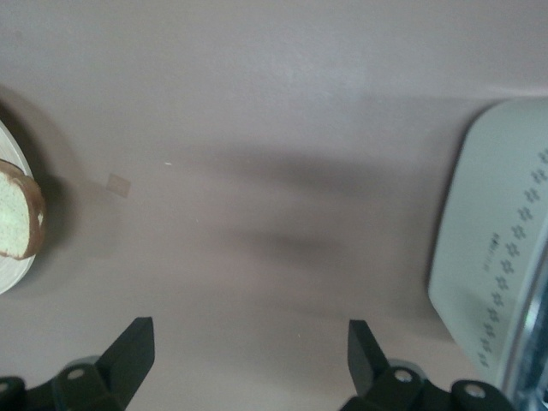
Moving sideways, through which edge could the plate seen at [14, 270] leave the frame after the shorter trip: left or right? left
If someone blew on the plate seen at [14, 270] from the side facing the middle of the photo, which way would it drift in the image, right or left? left
